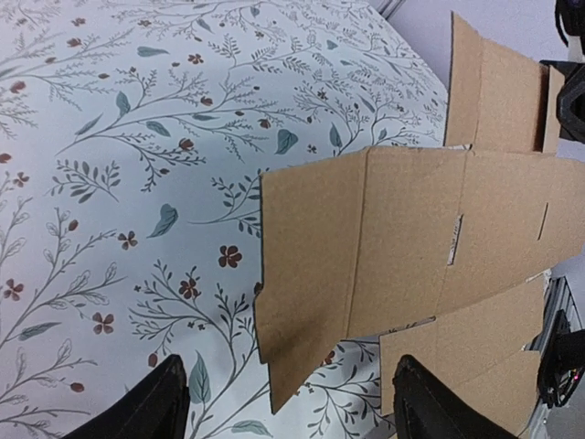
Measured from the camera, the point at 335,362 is 0.203 m away.
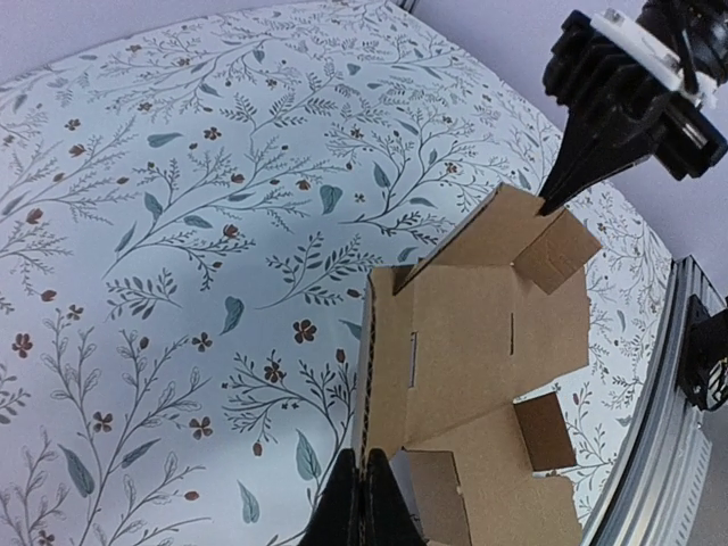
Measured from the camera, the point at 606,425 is 0.292 m away.
